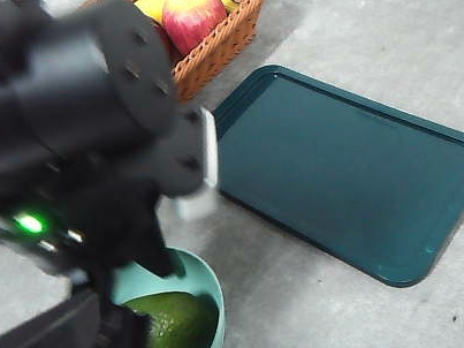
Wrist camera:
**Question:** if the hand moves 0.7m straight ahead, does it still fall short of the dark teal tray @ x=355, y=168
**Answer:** no

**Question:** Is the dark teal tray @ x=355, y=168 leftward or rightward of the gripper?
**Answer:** right

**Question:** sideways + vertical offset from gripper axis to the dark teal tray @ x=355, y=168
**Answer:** right by 0.060m, down by 0.088m

